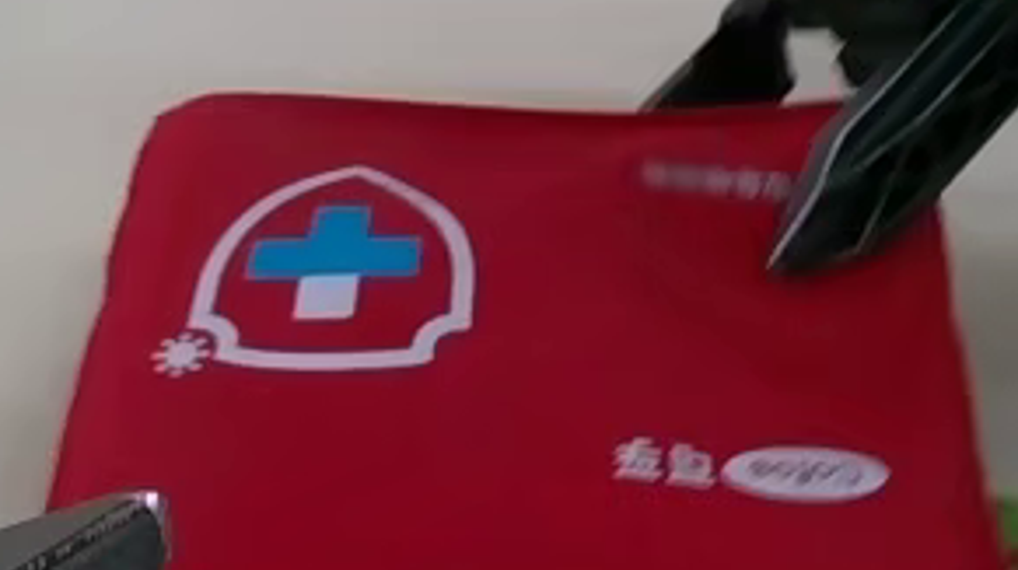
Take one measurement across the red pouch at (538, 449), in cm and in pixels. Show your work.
Physical span ≈ 16.4 cm
Edges: (65, 443), (978, 456)
Span in the image = √((978 - 65)² + (456 - 443)²) = 913 px
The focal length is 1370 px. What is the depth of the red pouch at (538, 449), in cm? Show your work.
Distance = focal length · physical span / span in the image = 1370 · 16.4 / 913 = 24.6 cm
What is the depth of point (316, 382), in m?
0.252
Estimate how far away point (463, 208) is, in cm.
28.2
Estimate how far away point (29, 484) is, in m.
0.310
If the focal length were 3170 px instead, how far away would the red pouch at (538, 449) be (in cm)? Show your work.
Distance = focal length · physical span / span in the image = 3170 · 16.4 / 913 = 56.9 cm
